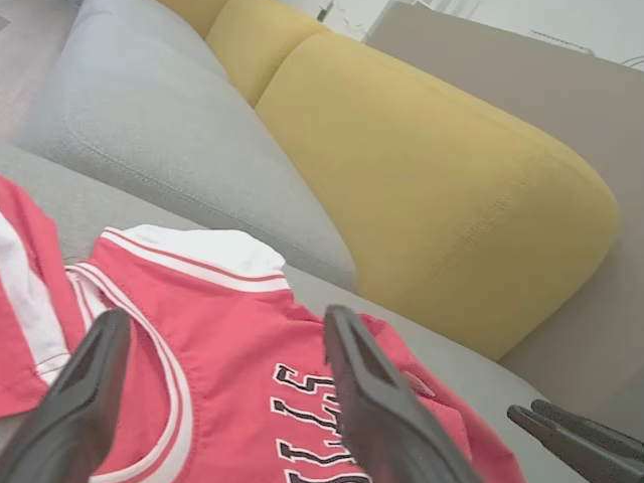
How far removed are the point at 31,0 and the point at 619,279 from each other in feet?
8.822

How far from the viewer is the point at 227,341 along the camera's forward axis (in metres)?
0.328

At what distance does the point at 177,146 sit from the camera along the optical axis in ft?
2.289

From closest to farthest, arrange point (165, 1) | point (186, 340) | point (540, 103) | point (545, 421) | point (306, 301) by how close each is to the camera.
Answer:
1. point (186, 340)
2. point (545, 421)
3. point (306, 301)
4. point (540, 103)
5. point (165, 1)

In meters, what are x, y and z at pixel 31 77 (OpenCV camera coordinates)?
(-0.972, -0.559, 1.496)

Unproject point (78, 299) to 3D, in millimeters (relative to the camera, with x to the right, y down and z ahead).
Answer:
(-137, 33, 257)

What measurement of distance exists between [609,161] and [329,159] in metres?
0.525

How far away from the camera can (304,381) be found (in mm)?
355

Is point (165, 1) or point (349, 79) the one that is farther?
point (165, 1)

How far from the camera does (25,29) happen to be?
1.849m

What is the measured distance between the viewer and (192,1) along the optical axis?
2.341m

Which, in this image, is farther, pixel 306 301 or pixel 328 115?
pixel 328 115

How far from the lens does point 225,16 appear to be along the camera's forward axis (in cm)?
228.3

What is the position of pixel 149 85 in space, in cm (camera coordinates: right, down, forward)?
(-31.4, -28.8, 85.5)

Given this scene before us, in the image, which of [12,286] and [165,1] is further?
[165,1]

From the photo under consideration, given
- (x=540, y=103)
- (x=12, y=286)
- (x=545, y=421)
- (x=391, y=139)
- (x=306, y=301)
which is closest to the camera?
(x=12, y=286)

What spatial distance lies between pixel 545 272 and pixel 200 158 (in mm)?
587

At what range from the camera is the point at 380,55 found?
4.174 ft

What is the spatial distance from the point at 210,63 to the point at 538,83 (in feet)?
3.256

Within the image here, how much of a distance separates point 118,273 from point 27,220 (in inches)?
2.68

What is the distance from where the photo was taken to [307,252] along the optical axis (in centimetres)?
78.0

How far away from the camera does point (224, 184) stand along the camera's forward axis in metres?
0.716

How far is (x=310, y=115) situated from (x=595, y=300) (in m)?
0.743
